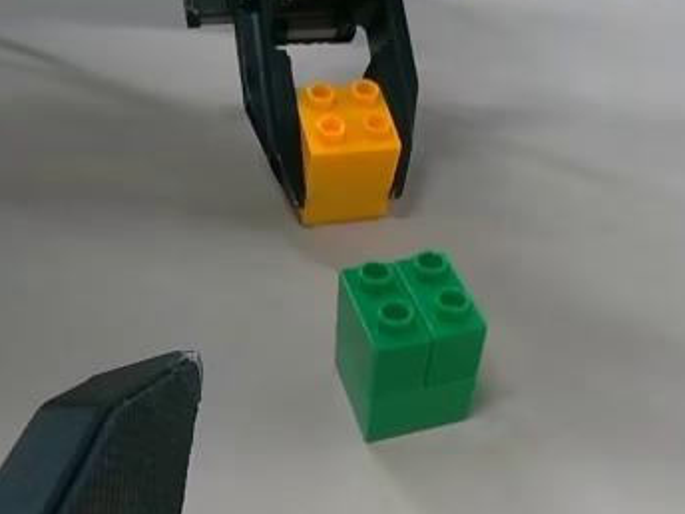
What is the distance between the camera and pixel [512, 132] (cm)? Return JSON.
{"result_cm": 34.0}
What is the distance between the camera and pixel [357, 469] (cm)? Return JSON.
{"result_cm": 20.8}
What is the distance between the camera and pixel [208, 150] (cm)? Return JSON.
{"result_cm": 31.1}
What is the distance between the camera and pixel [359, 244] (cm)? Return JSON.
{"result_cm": 27.6}
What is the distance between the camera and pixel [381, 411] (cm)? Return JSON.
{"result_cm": 20.7}
